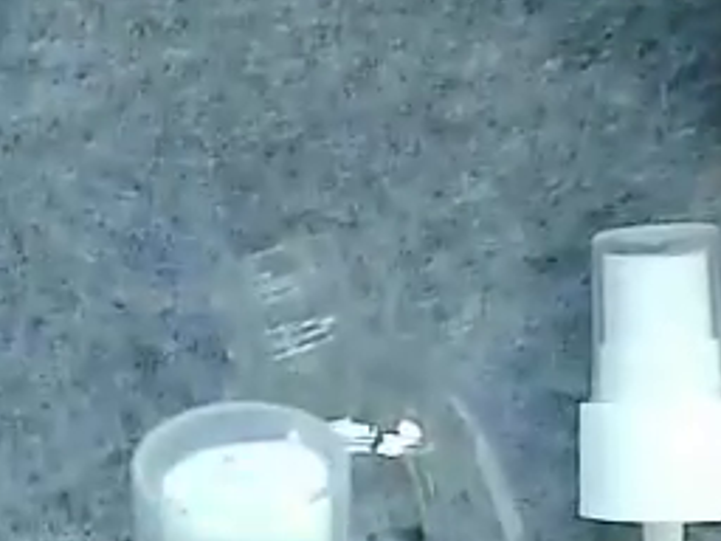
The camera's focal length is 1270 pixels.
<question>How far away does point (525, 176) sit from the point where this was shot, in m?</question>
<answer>0.192m</answer>
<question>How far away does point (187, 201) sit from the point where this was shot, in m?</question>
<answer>0.191m</answer>
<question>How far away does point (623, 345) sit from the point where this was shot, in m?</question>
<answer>0.179m</answer>
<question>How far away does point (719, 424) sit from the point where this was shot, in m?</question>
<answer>0.177m</answer>
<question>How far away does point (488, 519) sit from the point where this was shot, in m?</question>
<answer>0.192m</answer>
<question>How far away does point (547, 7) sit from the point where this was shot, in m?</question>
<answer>0.193m</answer>
